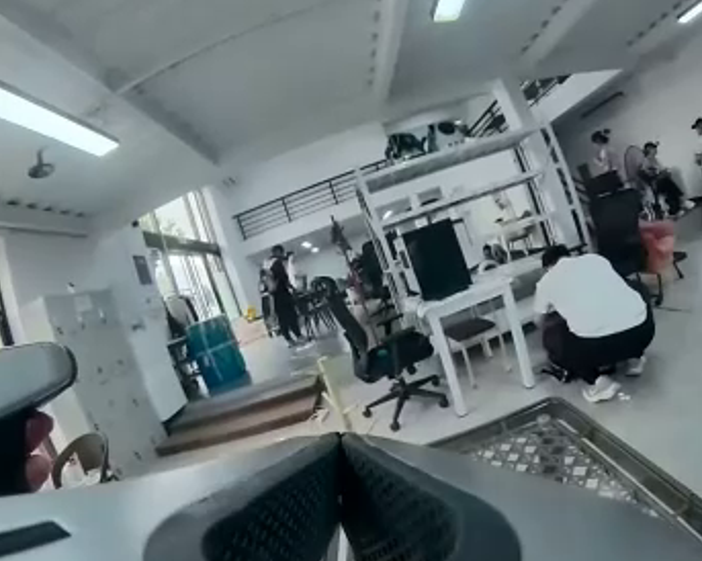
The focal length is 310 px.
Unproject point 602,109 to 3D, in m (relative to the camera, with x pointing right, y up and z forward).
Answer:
(4.066, 2.781, 3.832)

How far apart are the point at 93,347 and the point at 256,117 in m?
2.589

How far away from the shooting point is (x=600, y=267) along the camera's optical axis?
1375 millimetres

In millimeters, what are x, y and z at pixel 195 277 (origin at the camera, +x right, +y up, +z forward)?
(-2547, 57, 4751)

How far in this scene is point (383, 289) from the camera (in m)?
3.967

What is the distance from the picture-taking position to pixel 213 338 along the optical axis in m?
3.701

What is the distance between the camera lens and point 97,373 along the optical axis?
2184mm

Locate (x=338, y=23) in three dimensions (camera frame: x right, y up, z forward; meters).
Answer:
(-0.082, 1.820, 1.831)

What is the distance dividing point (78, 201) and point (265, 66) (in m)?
2.394

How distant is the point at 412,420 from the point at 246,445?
139.8 cm

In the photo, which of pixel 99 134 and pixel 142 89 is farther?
pixel 142 89

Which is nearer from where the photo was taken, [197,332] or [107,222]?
[107,222]

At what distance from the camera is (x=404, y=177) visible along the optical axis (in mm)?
2811

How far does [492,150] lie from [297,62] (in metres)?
2.012

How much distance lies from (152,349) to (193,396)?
933 mm

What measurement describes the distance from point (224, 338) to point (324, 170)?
3.211m

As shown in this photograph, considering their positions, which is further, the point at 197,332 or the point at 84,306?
the point at 197,332

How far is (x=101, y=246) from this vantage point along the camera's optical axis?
315.5 cm

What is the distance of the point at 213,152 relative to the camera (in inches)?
115.86

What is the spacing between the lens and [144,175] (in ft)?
9.080

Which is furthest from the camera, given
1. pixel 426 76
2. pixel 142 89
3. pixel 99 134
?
pixel 426 76

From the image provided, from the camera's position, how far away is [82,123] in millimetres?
1321

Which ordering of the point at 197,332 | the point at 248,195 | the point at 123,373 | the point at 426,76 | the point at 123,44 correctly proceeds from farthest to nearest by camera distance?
1. the point at 248,195
2. the point at 197,332
3. the point at 426,76
4. the point at 123,373
5. the point at 123,44
